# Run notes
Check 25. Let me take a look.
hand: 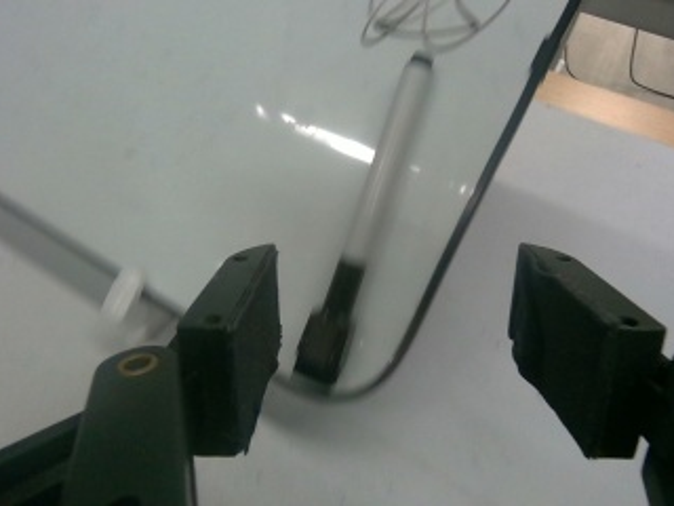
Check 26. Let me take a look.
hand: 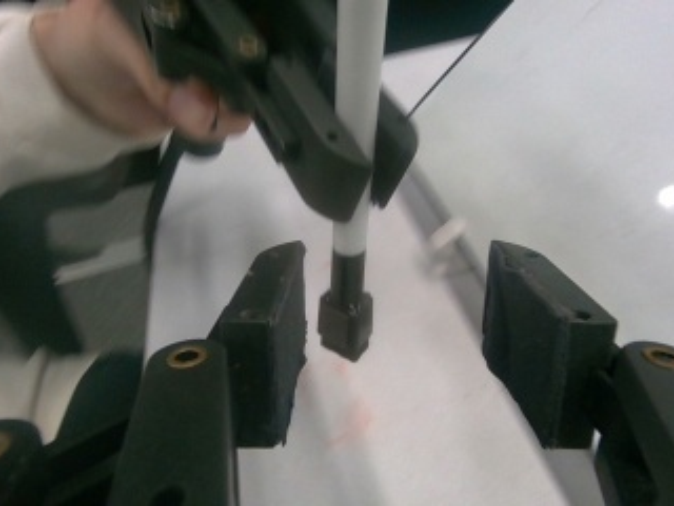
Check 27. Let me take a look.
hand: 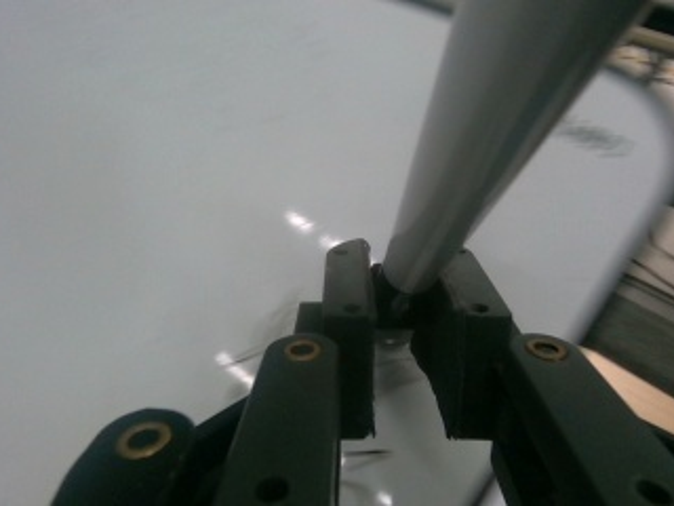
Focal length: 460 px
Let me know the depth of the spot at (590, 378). 62 millimetres
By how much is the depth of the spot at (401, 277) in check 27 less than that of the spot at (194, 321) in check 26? 199 millimetres
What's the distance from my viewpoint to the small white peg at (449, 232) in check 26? 260 millimetres
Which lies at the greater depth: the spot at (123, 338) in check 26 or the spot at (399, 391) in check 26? the spot at (123, 338) in check 26
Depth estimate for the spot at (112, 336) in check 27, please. 149 millimetres
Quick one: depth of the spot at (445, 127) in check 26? 302 millimetres
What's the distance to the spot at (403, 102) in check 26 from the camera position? 438 millimetres
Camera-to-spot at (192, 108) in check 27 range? 168 millimetres
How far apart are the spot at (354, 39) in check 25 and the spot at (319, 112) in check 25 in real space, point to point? 31 millimetres
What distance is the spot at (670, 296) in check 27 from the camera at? 1397 millimetres
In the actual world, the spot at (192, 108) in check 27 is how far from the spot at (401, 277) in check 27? 117 millimetres
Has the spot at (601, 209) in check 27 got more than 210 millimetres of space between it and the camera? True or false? false
